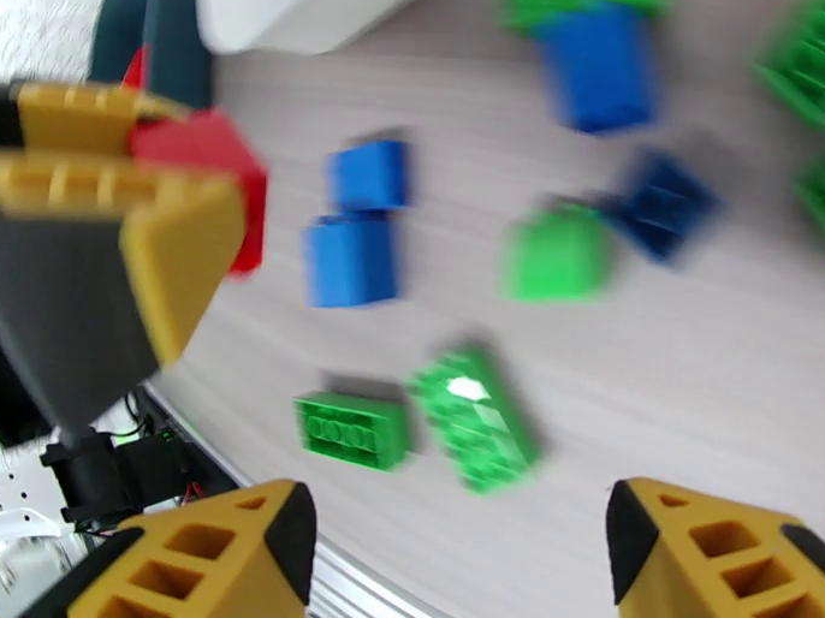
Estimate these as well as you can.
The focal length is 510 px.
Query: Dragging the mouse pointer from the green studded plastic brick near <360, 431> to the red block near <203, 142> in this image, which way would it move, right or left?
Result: left
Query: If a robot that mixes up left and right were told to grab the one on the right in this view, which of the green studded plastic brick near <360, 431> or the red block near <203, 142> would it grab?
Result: the red block
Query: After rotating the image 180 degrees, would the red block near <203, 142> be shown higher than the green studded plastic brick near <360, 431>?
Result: no
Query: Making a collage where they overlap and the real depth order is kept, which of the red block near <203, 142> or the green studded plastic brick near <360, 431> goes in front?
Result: the red block
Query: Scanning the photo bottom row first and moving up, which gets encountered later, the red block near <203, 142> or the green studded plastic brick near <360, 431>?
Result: the red block
